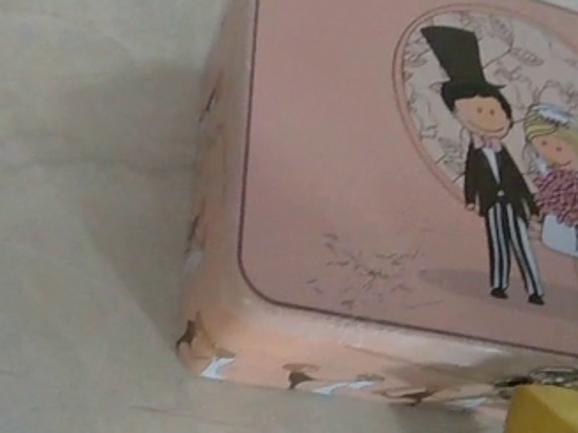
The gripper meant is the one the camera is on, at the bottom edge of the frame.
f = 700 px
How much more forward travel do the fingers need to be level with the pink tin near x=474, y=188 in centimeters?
Roughly 15.8 centimetres.
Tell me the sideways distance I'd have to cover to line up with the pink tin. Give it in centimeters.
Right by 8.6 centimetres.
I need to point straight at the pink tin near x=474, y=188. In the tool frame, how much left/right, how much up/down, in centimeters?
Right by 8.6 centimetres / down by 4.8 centimetres.
